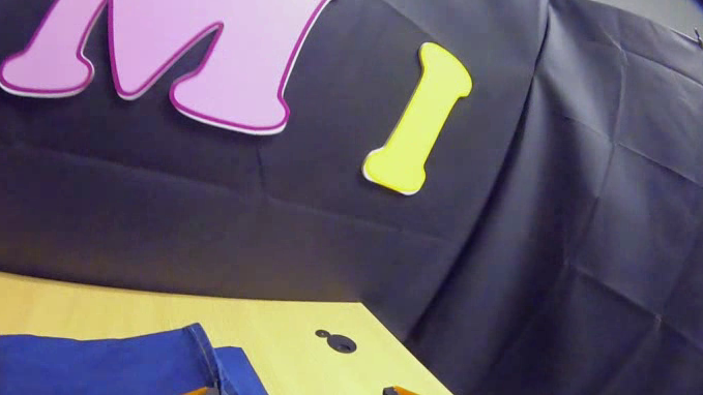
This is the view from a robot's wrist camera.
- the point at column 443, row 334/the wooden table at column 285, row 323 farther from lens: The point at column 443, row 334.
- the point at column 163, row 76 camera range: 298 millimetres.
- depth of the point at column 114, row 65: 260 millimetres.
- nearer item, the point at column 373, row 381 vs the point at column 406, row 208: The point at column 373, row 381.
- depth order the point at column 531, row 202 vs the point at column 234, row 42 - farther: The point at column 531, row 202.
